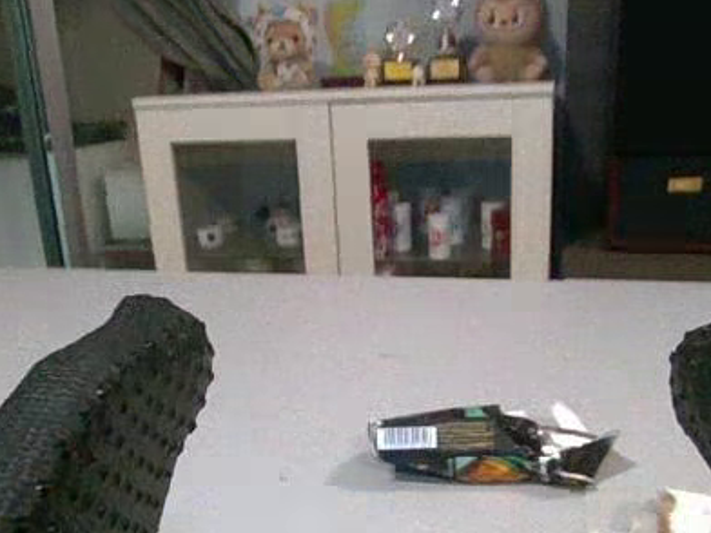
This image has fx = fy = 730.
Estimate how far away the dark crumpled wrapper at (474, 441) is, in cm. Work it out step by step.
Actual size ≈ 12.1 cm
Opposite edges: (368, 438), (611, 446)
Apparent size = √((611 - 368)² + (446 - 438)²) = 243 px
Distance from the camera = focal length · actual size / apparent size = 730 · 12.1 / 243 = 36.3 cm
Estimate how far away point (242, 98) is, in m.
1.188
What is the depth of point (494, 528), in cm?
31.6
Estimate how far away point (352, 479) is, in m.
0.360
